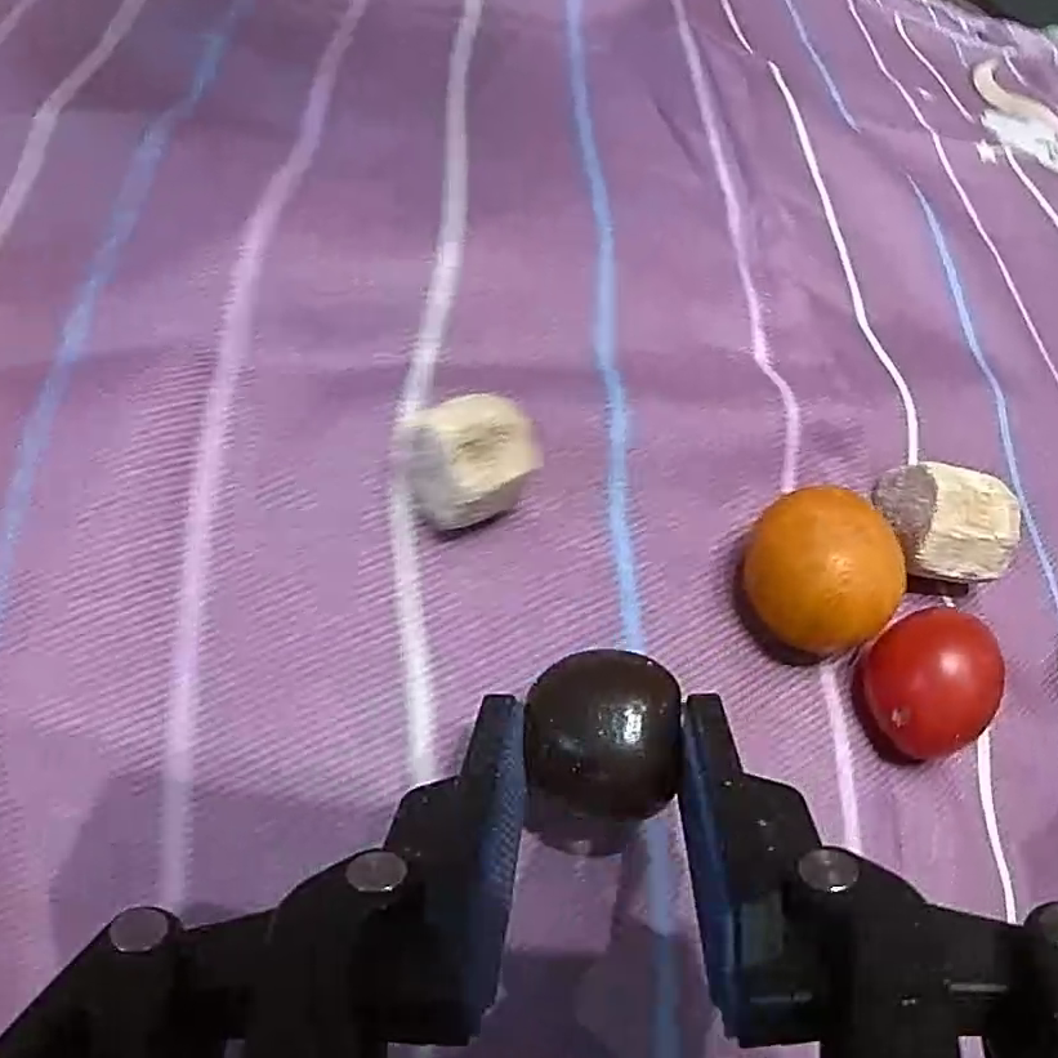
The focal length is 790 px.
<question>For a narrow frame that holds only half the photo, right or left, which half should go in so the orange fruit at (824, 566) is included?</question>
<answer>right</answer>
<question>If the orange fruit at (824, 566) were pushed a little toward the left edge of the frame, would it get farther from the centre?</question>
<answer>no</answer>
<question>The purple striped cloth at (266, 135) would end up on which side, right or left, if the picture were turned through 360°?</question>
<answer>left</answer>
